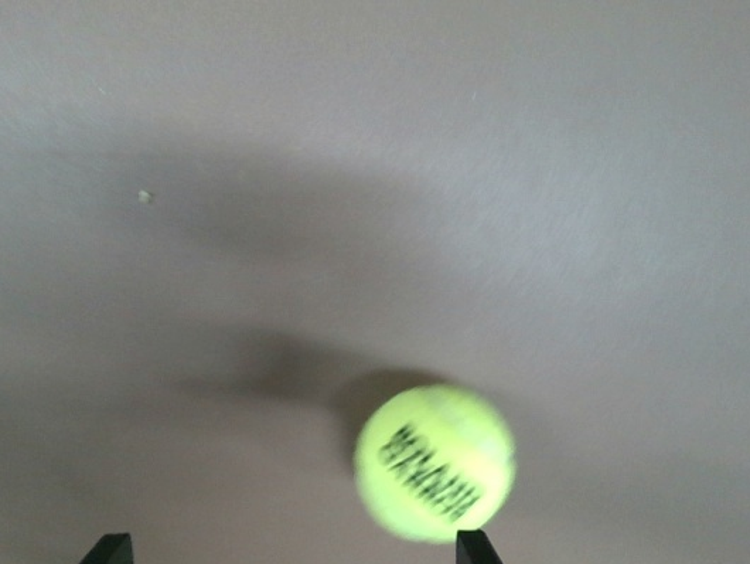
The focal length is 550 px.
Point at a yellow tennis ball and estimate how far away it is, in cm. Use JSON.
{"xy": [433, 459], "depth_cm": 21.9}
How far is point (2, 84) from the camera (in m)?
0.259
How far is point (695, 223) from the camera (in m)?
0.243
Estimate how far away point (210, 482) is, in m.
0.298
